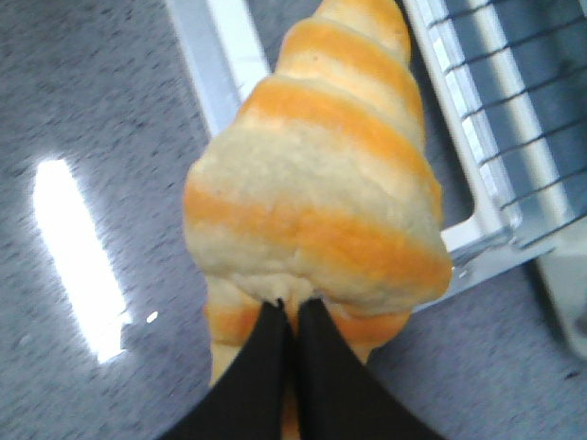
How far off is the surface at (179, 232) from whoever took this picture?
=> 262 mm
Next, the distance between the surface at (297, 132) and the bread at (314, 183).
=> 15 mm
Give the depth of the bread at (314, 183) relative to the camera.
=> 115 mm
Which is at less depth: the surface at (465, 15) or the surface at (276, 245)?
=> the surface at (276, 245)
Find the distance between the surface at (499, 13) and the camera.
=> 285 mm
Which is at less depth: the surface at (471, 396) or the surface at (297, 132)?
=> the surface at (297, 132)
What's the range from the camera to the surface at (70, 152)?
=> 254 mm
